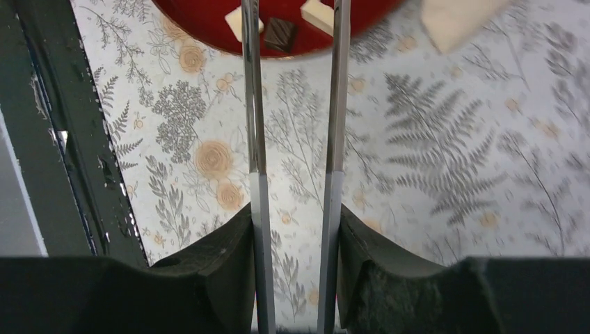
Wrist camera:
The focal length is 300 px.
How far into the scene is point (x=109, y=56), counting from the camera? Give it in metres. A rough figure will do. 0.32 m
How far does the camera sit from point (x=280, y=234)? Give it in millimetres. 312 mm
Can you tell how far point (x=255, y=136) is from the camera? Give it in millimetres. 110 mm
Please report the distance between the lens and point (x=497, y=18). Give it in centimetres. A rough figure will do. 26 cm
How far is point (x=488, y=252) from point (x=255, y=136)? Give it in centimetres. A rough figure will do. 28 cm
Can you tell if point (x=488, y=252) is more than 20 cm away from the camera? yep
